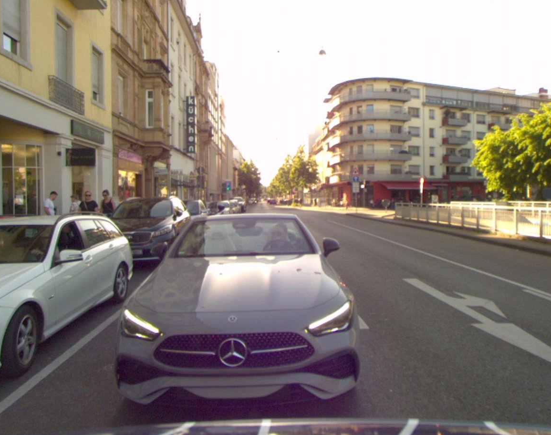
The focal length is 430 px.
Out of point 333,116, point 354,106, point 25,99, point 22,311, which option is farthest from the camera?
point 333,116

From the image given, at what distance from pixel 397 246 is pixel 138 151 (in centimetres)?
1431

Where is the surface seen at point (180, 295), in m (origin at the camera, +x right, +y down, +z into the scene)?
(-0.78, 0.64, 3.55)

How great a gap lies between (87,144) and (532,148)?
27.6 meters

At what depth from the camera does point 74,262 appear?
5.56 metres

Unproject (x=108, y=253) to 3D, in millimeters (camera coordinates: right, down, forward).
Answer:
(-2492, 531, 6412)

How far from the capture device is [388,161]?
61415mm

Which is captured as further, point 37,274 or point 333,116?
point 333,116

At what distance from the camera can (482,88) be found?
6767 cm

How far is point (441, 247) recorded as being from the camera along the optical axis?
1435cm

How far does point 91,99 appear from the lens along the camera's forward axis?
1657 centimetres

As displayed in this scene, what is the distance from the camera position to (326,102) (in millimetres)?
74742

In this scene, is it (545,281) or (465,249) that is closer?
(545,281)

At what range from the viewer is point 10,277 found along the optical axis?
4.50 metres

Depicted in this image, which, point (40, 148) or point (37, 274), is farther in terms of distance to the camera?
point (40, 148)

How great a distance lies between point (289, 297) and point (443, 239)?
14969mm

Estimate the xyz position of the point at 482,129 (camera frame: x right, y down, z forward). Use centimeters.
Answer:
(3286, -1404, 6938)

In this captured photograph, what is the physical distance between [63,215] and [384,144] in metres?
52.8

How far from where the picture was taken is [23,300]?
415 cm

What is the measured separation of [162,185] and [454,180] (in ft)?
166

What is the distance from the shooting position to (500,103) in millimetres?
71000

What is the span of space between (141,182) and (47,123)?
1025cm

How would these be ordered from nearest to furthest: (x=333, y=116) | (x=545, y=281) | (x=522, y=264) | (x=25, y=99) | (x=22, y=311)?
(x=22, y=311)
(x=545, y=281)
(x=522, y=264)
(x=25, y=99)
(x=333, y=116)
